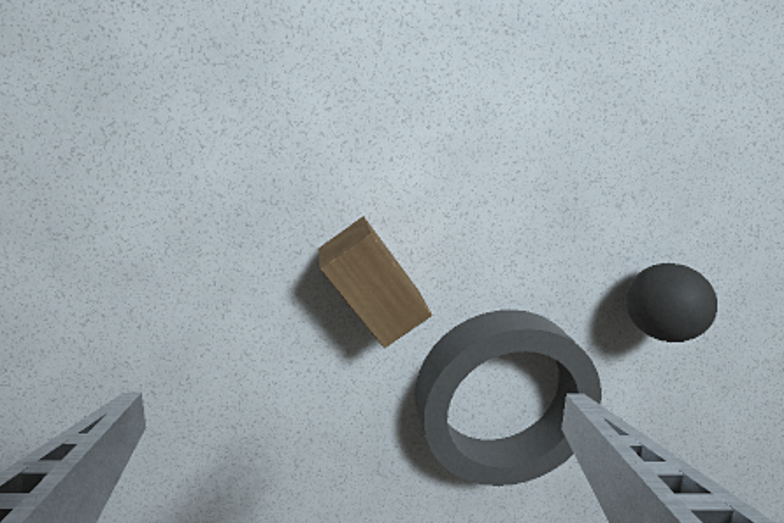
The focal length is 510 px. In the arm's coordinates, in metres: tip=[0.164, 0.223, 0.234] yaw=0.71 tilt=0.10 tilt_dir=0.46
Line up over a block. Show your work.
Block: at (372, 283)
Where the gripper would land: (324, 213)
Offset right in the picture ≈ 0.022 m
Offset up in the picture ≈ -0.027 m
Picture right, in the arm's axes = (cos(yaw), sin(yaw)) = (cos(0.71), sin(0.71)) = (0.758, 0.652)
Picture up, in the arm's axes = (-sin(yaw), cos(yaw)) = (-0.652, 0.758)
Move = offset right * picture right + offset up * picture up = 0.022 * (0.758, 0.652) + (-0.027) * (-0.652, 0.758) = (0.034, -0.006) m
Target = tip + move = (0.164, 0.223) + (0.034, -0.006) = (0.198, 0.217) m
Length of the move = sqrt(0.034^2 + (-0.006)^2) = 0.035 m
Lined up before the move (within 0.02 m)? 0.035 >= 0.02, so no
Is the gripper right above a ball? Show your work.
Ball: at (670, 302)
Where the gripper would land: (324, 213)
Offset right in the picture ≈ 0.174 m
Offset up in the picture ≈ -0.040 m
Picture right, in the arm's axes = (cos(yaw), sin(yaw)) = (cos(0.71), sin(0.71)) = (0.758, 0.652)
Picture up, in the arm's axes = (-sin(yaw), cos(yaw)) = (-0.652, 0.758)
Move = offset right * picture right + offset up * picture up = 0.174 * (0.758, 0.652) + (-0.040) * (-0.652, 0.758) = (0.158, 0.083) m
Target = tip + move = (0.164, 0.223) + (0.158, 0.083) = (0.322, 0.306) m
Length of the move = sqrt(0.158^2 + 0.083^2) = 0.178 m
Lined up (within 0.02 m)? 0.178 >= 0.02, so no
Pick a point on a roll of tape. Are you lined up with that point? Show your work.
Roll of tape: at (521, 446)
Where the gripper would land: (324, 213)
Offset right in the picture ≈ 0.118 m
Offset up in the picture ≈ -0.145 m
Picture right, in the arm's axes = (cos(yaw), sin(yaw)) = (cos(0.71), sin(0.71)) = (0.758, 0.652)
Picture up, in the arm's axes = (-sin(yaw), cos(yaw)) = (-0.652, 0.758)
Move = offset right * picture right + offset up * picture up = 0.118 * (0.758, 0.652) + (-0.145) * (-0.652, 0.758) = (0.184, -0.033) m
Target = tip + move = (0.164, 0.223) + (0.184, -0.033) = (0.348, 0.190) m
Length of the move = sqrt(0.184^2 + (-0.033)^2) = 0.187 m
Lined up (within 0.02 m)? 0.187 >= 0.02, so no
